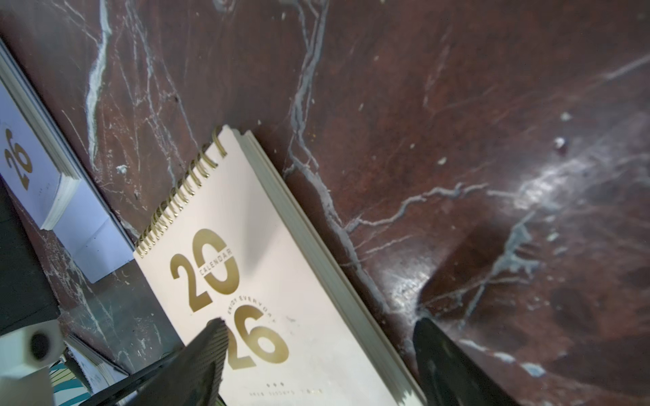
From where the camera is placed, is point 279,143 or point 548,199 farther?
point 279,143

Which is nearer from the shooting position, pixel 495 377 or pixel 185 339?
pixel 495 377

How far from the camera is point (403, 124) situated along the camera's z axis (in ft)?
0.258

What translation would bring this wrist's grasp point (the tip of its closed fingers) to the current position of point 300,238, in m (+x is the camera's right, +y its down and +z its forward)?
(-0.009, -0.035, 0.005)

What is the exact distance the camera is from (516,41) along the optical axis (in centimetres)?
6.0

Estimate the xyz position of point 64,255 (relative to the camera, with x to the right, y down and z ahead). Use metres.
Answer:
(-0.343, 0.071, 0.306)

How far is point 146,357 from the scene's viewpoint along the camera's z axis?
299 mm

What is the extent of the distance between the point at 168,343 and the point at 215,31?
0.933 feet

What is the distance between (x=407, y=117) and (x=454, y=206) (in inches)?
1.33

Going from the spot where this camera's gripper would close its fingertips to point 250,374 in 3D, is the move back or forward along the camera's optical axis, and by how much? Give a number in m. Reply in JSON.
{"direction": "forward", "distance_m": 0.052}

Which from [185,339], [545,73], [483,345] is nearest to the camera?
[545,73]

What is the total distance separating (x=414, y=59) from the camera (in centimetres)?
7.1

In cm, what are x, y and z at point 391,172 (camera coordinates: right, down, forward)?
(2.7, -1.0, 8.6)

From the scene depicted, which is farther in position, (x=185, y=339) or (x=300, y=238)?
(x=185, y=339)

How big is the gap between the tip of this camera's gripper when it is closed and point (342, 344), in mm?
16

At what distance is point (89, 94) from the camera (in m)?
0.154

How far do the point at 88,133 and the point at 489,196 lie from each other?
0.254m

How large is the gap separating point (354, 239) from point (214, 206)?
0.071 metres

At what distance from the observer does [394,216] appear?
0.298 ft

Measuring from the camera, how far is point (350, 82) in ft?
0.266

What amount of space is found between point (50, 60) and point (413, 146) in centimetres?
24.7

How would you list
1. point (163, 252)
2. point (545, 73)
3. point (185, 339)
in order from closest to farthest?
point (545, 73)
point (163, 252)
point (185, 339)

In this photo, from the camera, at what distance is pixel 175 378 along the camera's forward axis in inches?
2.54

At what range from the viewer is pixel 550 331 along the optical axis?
3.16 inches

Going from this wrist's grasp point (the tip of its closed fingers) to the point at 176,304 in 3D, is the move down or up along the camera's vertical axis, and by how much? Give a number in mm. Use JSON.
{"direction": "down", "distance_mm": 20}

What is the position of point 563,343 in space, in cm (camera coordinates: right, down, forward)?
(8.6, 4.7, 8.0)
